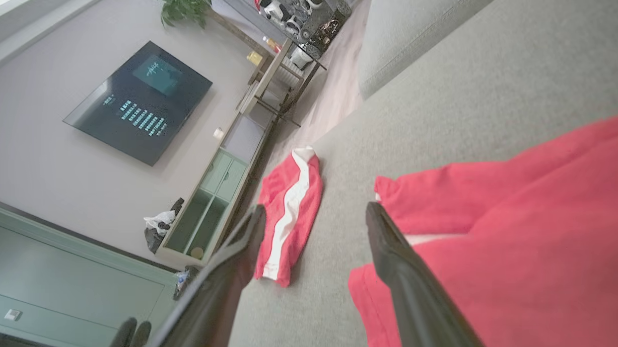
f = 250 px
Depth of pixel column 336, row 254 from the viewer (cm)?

24.5

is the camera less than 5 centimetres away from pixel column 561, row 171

nope

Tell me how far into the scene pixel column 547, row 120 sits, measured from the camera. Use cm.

13.9

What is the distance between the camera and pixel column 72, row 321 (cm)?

181.2

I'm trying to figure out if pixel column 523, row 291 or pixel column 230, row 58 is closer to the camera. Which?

pixel column 523, row 291

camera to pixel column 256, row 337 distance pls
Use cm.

31.4

